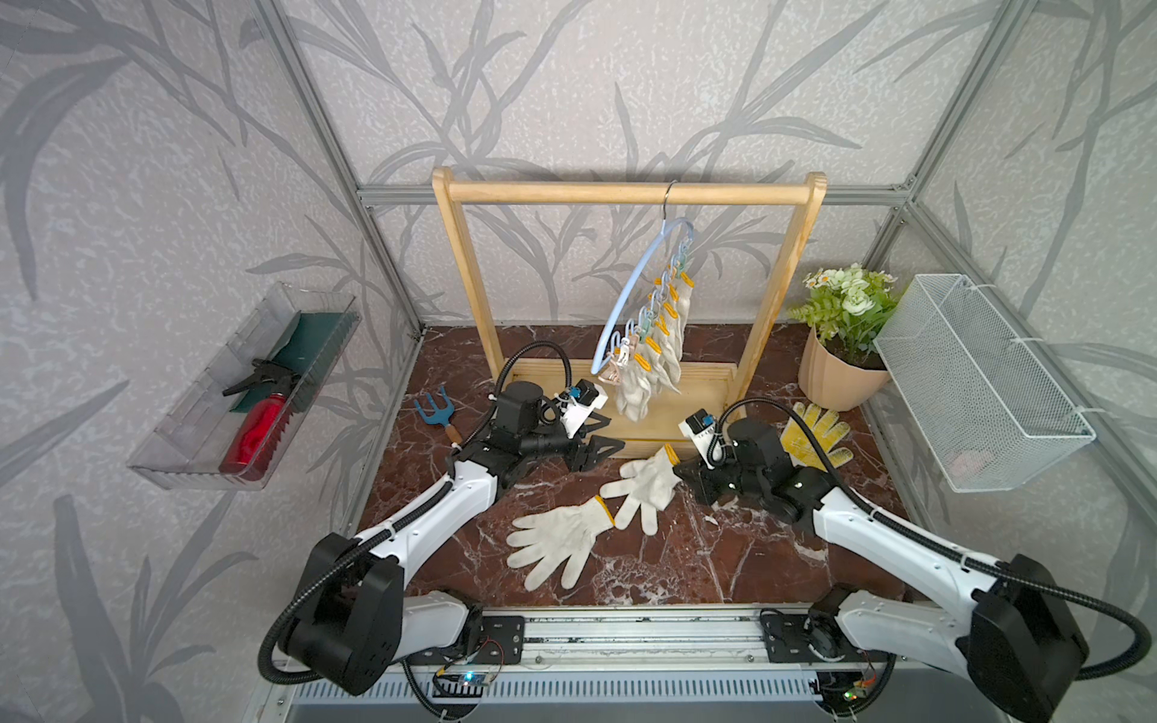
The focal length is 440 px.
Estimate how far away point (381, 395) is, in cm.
109.6
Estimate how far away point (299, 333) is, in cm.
76.2
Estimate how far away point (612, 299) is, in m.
1.21
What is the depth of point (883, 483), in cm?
93.7
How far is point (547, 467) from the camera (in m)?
0.96
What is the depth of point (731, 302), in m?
1.23
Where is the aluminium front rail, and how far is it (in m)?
(625, 641), 0.764 m
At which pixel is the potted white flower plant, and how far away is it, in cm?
(840, 367), 91.0 cm
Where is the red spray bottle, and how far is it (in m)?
(253, 440), 0.601 m
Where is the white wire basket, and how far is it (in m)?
(983, 405), 0.648 m
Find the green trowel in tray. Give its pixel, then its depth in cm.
(310, 342), 77.1 cm
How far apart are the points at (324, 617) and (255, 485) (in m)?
0.24
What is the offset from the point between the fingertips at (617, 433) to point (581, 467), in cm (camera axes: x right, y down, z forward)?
-6.0, 4.8, -5.4
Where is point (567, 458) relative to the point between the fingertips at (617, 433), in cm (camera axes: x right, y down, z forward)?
-8.3, 3.3, -5.3
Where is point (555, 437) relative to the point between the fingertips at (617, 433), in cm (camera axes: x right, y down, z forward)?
-10.0, -0.6, -7.8
